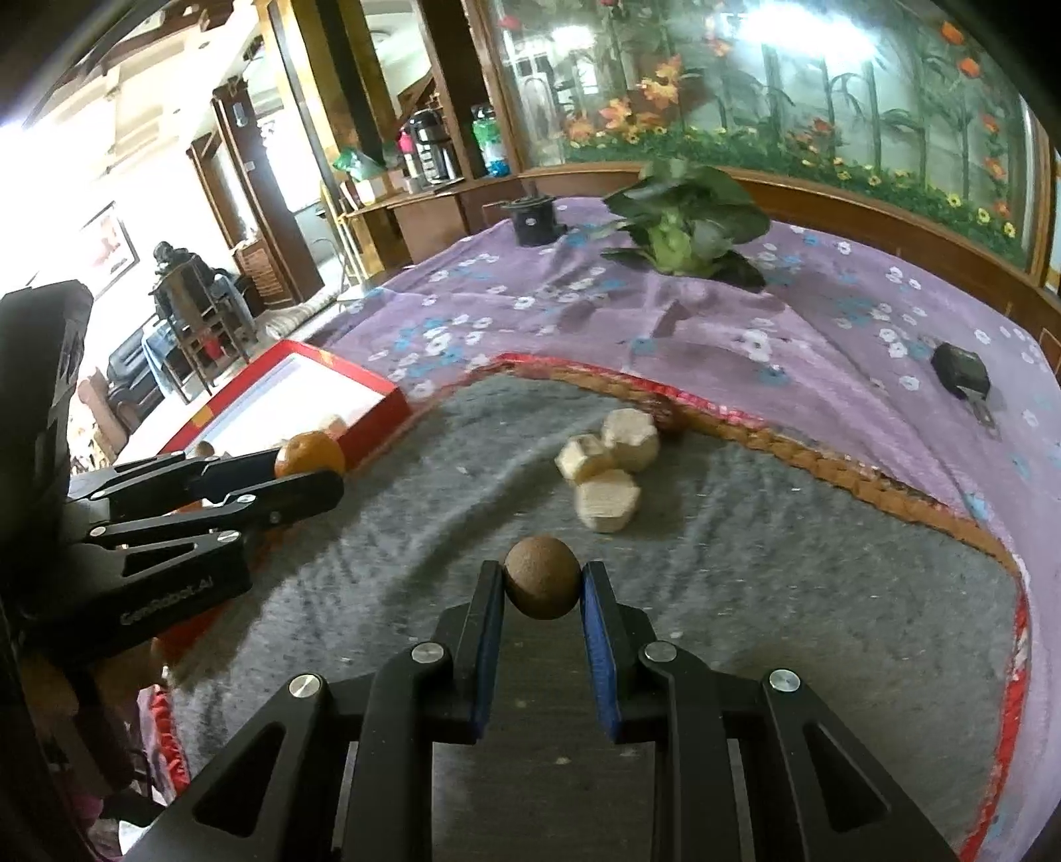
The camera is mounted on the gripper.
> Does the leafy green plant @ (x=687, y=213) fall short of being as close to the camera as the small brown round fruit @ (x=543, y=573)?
Yes.
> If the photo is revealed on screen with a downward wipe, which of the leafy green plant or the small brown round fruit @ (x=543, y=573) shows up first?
The leafy green plant.
